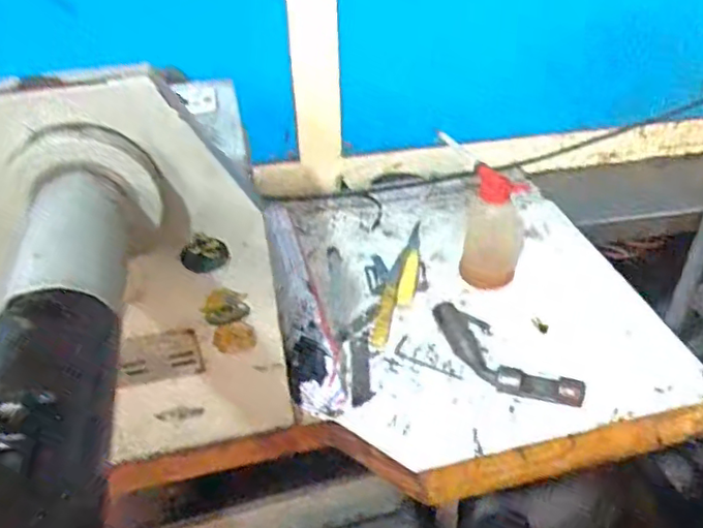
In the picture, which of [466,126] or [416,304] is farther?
[466,126]

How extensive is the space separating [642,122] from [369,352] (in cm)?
68.9

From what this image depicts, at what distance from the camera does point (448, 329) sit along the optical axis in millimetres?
614

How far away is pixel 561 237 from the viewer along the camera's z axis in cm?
76.4

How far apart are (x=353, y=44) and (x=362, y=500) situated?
2.678 feet

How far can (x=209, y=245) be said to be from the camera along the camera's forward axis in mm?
415

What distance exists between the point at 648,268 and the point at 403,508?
64.5cm

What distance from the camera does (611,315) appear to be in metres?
0.653

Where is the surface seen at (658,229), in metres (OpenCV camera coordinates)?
(0.449, -0.050, 0.925)

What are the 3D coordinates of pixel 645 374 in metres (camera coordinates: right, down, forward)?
(0.271, 0.102, 0.583)

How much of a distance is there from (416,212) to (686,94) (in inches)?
21.09

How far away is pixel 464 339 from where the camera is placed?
23.72 inches

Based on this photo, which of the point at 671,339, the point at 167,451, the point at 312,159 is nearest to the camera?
the point at 167,451

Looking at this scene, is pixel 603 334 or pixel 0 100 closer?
pixel 0 100

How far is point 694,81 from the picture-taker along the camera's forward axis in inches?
39.31

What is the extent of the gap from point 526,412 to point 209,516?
28.14 inches

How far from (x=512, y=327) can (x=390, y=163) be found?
41.6 cm

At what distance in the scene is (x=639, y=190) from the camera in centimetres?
92.3

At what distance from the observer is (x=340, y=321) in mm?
641

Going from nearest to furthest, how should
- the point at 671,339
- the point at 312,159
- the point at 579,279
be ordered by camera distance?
the point at 671,339 < the point at 579,279 < the point at 312,159

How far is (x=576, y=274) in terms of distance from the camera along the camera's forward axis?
706 millimetres

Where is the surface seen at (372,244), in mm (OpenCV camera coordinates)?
(25, -23, 753)

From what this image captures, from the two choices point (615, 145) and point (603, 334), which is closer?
point (603, 334)
